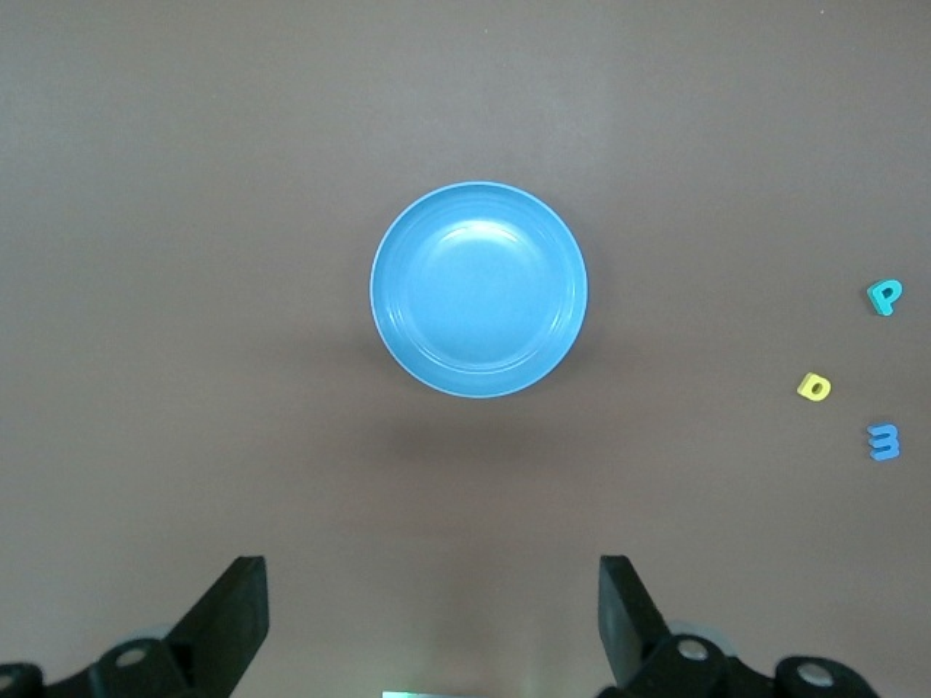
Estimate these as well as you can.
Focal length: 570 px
Relative to the TCP, is the blue plate at [480, 287] off to the right? Write 1 for yes and 0 for no.
1
The blue plate at [480, 287]: how far in front of the fingers, along the direction the hand points? Roughly is fine. Don't use digits.
thirty-eight centimetres
Does pointing the jaws straight at the blue plate at [480, 287] require an upward or a downward shift in the gripper camera image?
up
